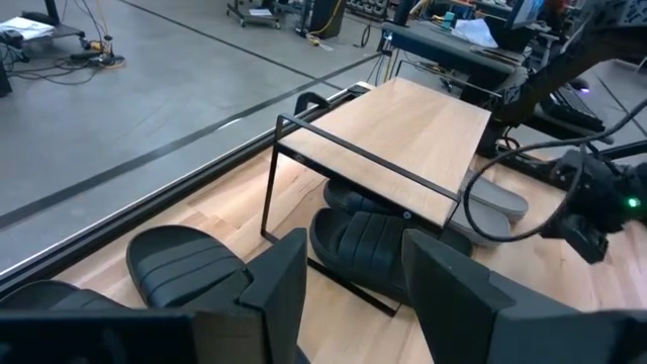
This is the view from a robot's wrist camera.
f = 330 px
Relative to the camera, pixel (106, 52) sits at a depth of 2.74 metres.
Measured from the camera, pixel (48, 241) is 1.33 metres away.
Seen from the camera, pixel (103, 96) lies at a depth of 2.31 metres.
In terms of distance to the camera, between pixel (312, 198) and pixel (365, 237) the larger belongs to pixel (312, 198).
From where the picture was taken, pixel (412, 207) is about 0.32 metres away.
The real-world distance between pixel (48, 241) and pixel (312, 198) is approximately 1.39 metres.
